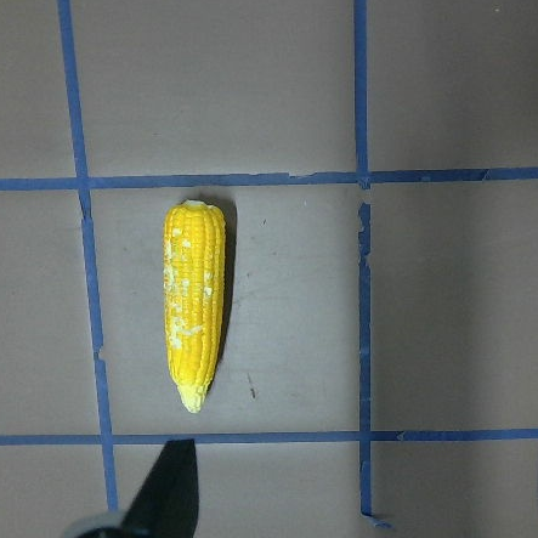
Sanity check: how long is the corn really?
7 inches
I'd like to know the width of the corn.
2 inches
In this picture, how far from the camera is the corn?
17 inches
